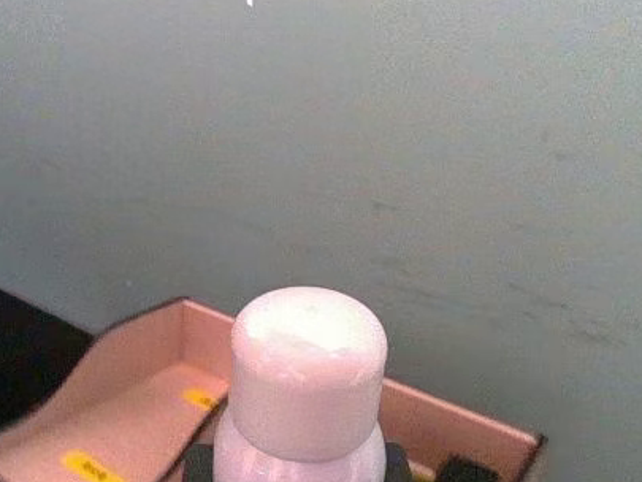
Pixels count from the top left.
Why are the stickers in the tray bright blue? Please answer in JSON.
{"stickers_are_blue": false, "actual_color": "yellow", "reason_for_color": "not shown in the photo"}

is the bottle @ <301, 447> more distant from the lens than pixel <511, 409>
no

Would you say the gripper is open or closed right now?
It looks partly closed, with its dark fingers on either side of a pale object.

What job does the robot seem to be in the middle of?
It seems to be handling a pale, round-topped bottle at a tray, either picking it up or putting it down.

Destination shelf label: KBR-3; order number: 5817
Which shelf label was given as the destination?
The destination shelf label is KBR-3.

